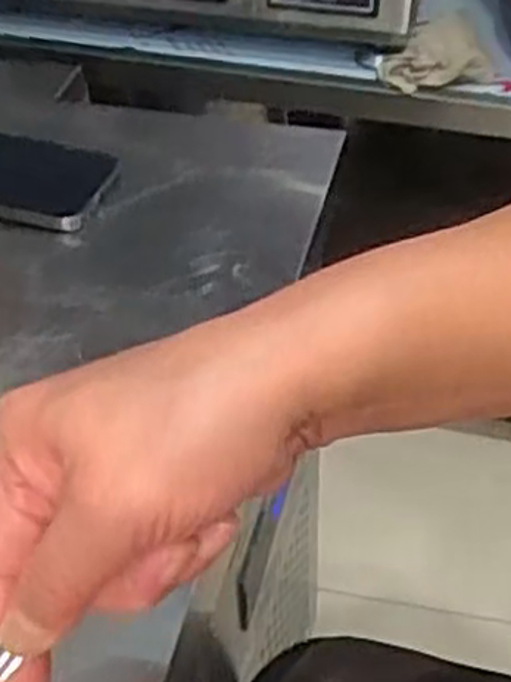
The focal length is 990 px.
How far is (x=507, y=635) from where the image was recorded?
4.218 ft

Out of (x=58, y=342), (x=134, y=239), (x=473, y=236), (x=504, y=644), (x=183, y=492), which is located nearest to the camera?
(x=183, y=492)

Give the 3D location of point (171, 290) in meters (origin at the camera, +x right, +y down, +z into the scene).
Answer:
(-0.049, -0.029, 0.577)

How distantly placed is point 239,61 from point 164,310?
0.70 meters

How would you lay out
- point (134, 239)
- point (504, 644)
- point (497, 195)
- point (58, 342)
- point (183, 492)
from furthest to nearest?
point (504, 644), point (497, 195), point (134, 239), point (58, 342), point (183, 492)

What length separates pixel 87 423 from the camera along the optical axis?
0.29 meters

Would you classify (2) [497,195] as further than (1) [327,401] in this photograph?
Yes

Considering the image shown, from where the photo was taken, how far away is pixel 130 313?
0.56 m

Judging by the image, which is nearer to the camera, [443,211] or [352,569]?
[443,211]

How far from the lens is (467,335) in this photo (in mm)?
323

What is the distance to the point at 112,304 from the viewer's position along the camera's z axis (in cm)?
56.7

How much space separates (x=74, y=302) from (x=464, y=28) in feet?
2.71

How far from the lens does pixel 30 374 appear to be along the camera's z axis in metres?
0.53

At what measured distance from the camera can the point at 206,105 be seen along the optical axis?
1.20m

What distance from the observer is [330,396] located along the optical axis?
0.31 metres

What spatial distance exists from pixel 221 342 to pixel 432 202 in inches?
35.78

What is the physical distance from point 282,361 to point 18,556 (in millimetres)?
102

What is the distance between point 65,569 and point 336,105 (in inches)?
37.46

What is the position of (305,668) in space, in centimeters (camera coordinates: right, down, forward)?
(3.3, 21.5, 64.9)

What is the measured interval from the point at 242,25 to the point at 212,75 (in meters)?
0.07

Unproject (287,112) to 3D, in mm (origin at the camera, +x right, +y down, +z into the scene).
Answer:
(40, -279, 1198)

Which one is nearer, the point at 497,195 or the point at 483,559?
the point at 497,195

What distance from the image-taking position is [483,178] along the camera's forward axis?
3.801 feet
